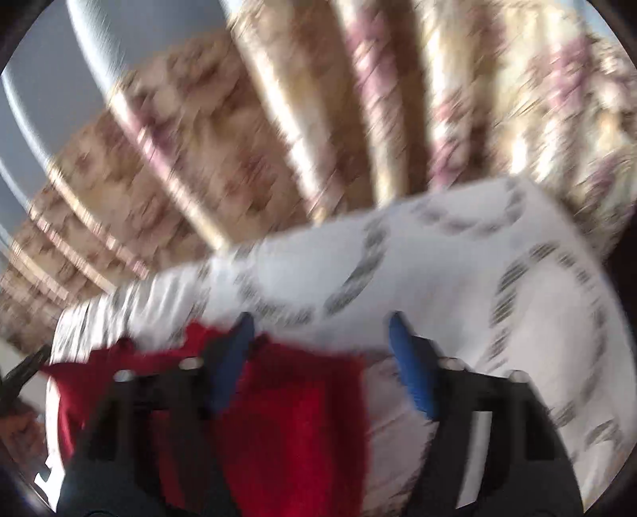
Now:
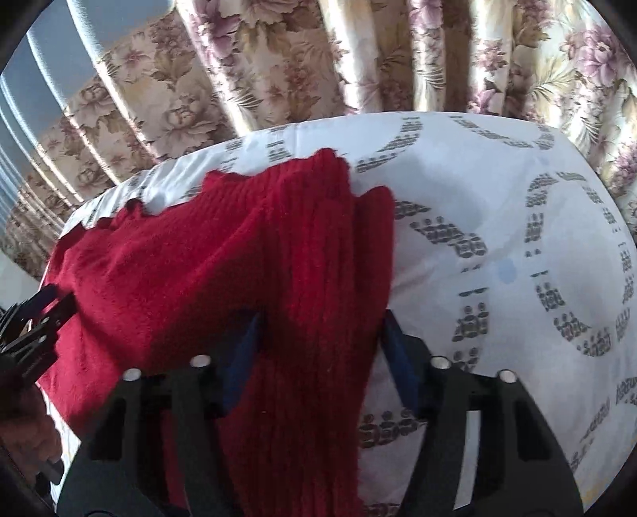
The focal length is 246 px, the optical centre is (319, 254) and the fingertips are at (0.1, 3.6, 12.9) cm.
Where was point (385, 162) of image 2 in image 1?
[353, 299]
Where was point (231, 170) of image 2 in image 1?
[209, 319]
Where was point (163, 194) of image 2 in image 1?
[149, 332]
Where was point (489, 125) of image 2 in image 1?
[456, 206]
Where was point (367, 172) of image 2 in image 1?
[338, 314]
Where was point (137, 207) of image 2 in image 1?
[128, 345]
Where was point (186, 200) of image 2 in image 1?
[175, 343]
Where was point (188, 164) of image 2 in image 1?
[164, 295]
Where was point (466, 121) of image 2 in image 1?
[432, 210]
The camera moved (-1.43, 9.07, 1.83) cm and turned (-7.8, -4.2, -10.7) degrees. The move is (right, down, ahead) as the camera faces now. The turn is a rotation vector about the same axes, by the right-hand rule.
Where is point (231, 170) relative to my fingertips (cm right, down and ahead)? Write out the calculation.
In image 1: (209, 319)
Lens distortion: too large to triangulate
Estimated depth ~ 23.3 cm
Right of the camera ~ -9.1 cm
Down from the camera ~ -8.7 cm
From the fingertips = (right, down, depth) - fingertips = (-9.1, -8.7, 23.3) - (0.1, 3.6, 12.9) = (-9.2, -12.3, 10.4) cm
Between the fingers? no
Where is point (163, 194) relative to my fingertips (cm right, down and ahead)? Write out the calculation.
In image 1: (149, 332)
Lens distortion: too large to triangulate
Estimated depth ~ 24.1 cm
Right of the camera ~ -18.4 cm
Down from the camera ~ -7.1 cm
From the fingertips = (right, down, depth) - fingertips = (-18.4, -7.1, 24.1) - (0.1, 3.6, 12.9) = (-18.5, -10.7, 11.2) cm
Between the fingers? no
